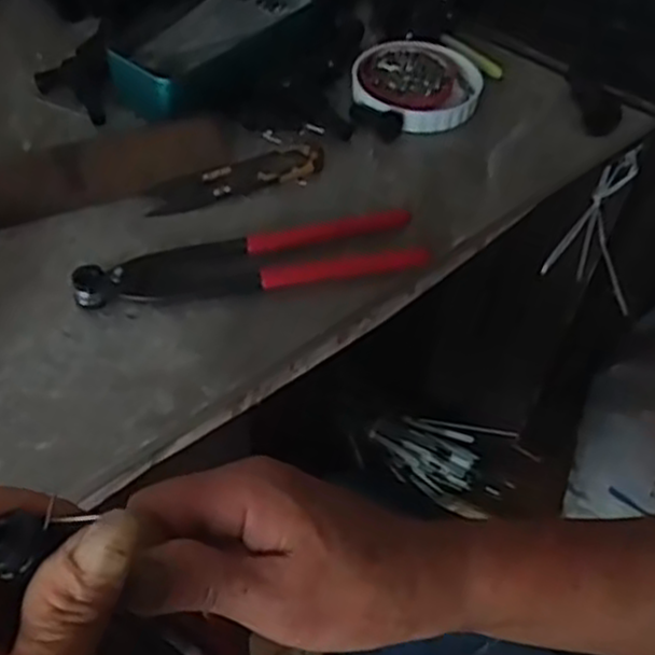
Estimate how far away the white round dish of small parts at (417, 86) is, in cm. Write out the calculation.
Edges: (351, 84), (484, 84)
Physical size parallel to the image plane ≈ 9.2 cm
Size in pixels = 484 − 351 = 133 px
Focal length ≈ 820 px
Distance from the camera = focal length × physical size ÷ size in pixels = 820 × 9.2 ÷ 133 = 56.7 cm
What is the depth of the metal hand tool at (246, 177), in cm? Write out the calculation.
Edges: (153, 197), (324, 154)
Physical size parallel to the image plane ≈ 10.9 cm
Size in pixels = √((324 − 153)² + (197 − 154)²) = 176 px
Distance from the camera = focal length × physical size ÷ size in pixels = 820 × 10.9 ÷ 176 = 50.8 cm
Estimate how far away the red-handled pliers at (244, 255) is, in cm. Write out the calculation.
Edges: (76, 303), (424, 248)
Physical size parallel to the image plane ≈ 19.7 cm
Size in pixels = √((424 − 76)² + (303 − 248)²) = 352 px
Distance from the camera = focal length × physical size ÷ size in pixels = 820 × 19.7 ÷ 352 = 45.9 cm
